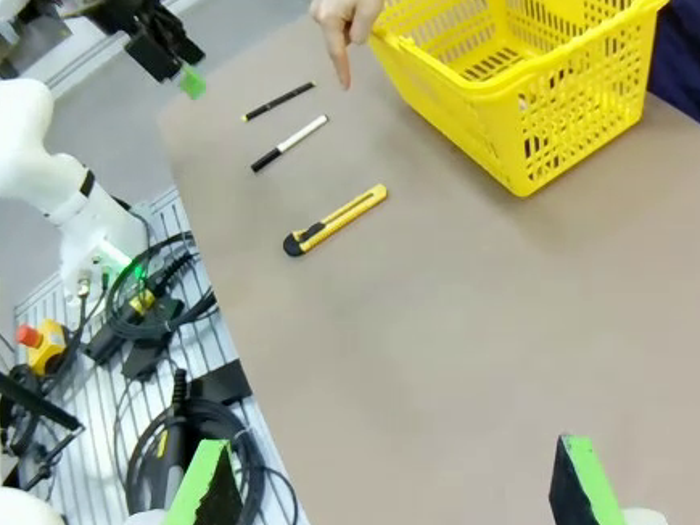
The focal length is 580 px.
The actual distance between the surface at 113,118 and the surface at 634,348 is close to 3.508 m.
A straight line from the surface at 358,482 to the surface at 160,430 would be 0.416 m long.
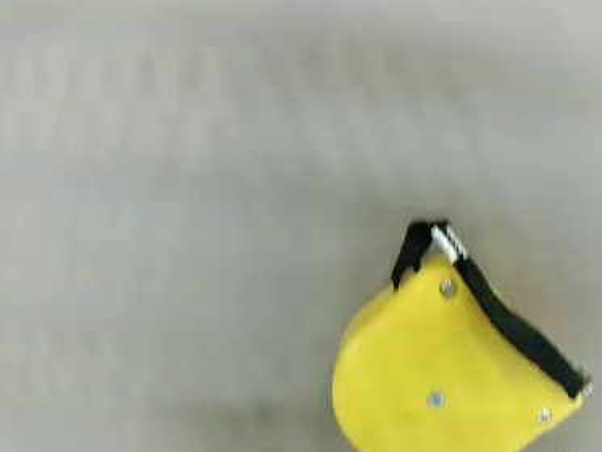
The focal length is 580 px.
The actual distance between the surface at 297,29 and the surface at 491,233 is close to 0.077 m.
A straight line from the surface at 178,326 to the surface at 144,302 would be 0.013 m long.
